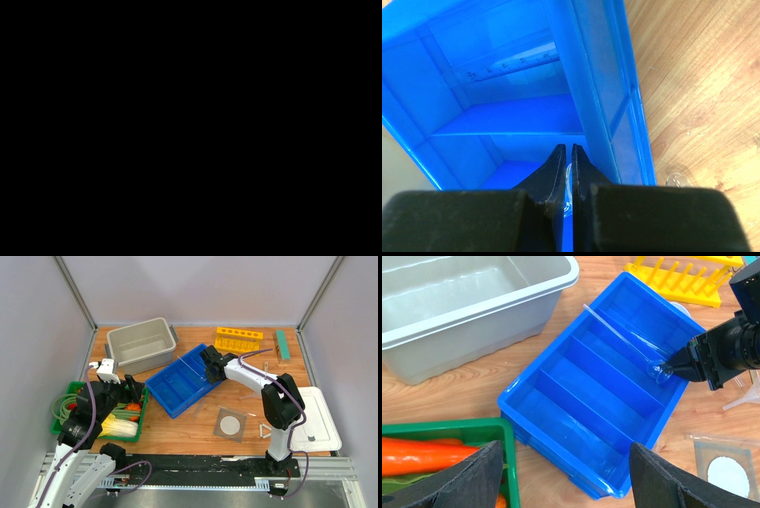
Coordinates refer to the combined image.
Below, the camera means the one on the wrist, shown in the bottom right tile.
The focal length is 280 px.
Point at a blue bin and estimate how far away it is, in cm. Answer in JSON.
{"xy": [512, 401], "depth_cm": 37.9}
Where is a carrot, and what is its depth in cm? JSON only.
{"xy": [386, 455], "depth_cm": 29.5}
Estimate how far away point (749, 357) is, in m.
0.33
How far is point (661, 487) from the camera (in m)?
0.10
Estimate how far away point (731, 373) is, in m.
0.38
